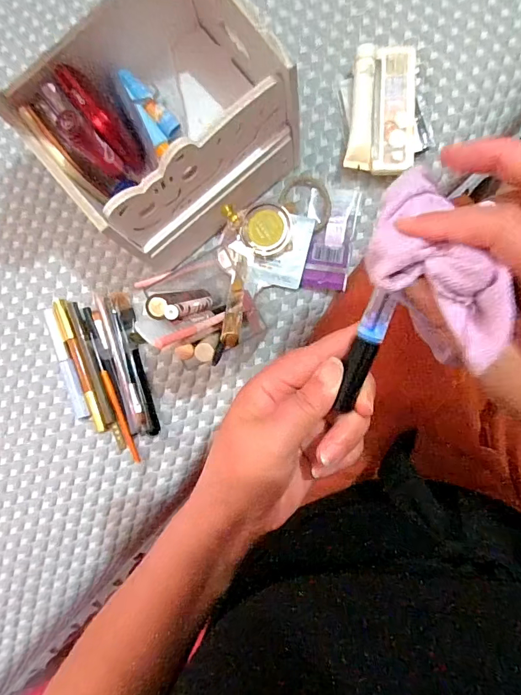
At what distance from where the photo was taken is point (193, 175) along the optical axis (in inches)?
12.65

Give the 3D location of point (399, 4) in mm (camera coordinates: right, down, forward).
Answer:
(135, -332, 400)

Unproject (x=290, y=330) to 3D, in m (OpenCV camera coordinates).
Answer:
(0.030, -0.017, 0.415)

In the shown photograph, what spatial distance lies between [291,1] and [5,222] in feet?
1.220

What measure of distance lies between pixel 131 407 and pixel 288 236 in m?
0.225

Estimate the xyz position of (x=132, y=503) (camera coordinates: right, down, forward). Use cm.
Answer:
(-13.3, 16.1, 42.7)

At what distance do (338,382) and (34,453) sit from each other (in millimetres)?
348

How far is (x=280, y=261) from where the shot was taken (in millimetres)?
402

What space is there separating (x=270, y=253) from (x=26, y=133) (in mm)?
214

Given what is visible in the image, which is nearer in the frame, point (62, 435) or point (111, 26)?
point (111, 26)

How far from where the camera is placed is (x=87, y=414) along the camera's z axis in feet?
1.368

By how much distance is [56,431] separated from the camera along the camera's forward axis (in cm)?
42.6

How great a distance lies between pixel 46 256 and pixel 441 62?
43.7cm

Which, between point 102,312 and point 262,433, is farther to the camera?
point 102,312

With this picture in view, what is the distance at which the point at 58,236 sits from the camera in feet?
1.428

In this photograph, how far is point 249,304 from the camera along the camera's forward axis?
16.16 inches

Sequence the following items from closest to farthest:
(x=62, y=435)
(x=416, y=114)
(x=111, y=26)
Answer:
(x=111, y=26) → (x=416, y=114) → (x=62, y=435)

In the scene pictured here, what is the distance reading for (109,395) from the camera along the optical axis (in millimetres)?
413

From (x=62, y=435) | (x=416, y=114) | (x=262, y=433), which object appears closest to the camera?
(x=262, y=433)

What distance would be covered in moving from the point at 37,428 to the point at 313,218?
35.2 centimetres

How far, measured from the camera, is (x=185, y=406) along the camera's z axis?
0.422 meters

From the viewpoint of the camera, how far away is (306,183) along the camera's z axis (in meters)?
0.406

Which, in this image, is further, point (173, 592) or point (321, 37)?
point (321, 37)
